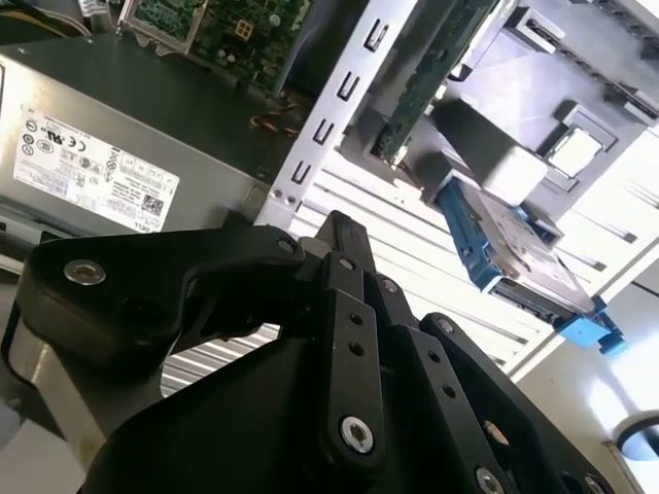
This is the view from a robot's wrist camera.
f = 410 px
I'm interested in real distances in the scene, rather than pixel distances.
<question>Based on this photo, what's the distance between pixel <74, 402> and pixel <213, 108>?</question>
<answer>23.1 centimeters</answer>
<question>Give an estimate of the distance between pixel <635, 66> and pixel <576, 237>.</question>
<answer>16.1 centimeters</answer>
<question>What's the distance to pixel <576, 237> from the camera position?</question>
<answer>40.7 centimeters</answer>
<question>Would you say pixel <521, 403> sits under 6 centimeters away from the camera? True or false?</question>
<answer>False</answer>
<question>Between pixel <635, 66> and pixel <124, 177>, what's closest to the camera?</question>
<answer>Pixel <124, 177></answer>
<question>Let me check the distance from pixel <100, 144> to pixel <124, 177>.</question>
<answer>1.9 centimeters</answer>
